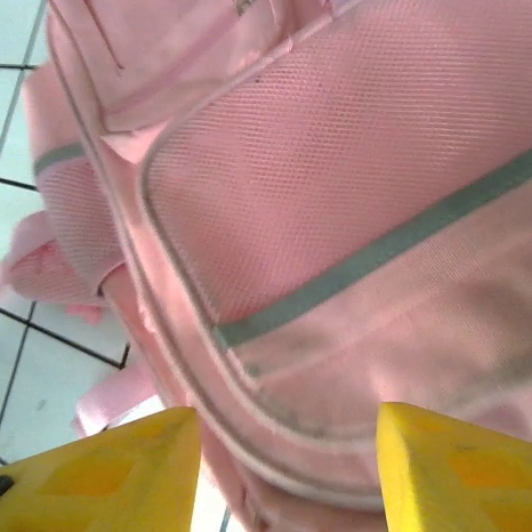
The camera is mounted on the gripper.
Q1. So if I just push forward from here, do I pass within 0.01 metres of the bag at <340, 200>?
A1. no

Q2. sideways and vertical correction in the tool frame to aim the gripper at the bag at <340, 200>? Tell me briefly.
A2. Go 0.021 metres right and 0.020 metres up.

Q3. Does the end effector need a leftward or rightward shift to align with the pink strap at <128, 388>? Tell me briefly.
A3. left

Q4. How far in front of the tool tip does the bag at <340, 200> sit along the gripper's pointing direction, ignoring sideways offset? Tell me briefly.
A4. 0.087 metres forward.

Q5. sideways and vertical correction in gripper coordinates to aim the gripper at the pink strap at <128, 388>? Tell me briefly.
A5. Move the gripper 0.094 metres left and 0.121 metres down.

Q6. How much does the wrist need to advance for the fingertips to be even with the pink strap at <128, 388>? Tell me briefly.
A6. 0.145 metres from the fingertips.

